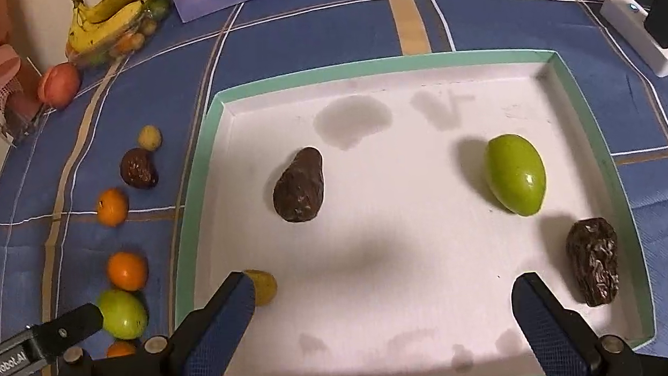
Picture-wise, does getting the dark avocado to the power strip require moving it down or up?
up
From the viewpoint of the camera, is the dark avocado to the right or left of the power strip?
left
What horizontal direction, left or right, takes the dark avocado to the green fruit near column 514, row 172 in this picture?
right
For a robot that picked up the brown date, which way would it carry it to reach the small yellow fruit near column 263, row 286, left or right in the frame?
left
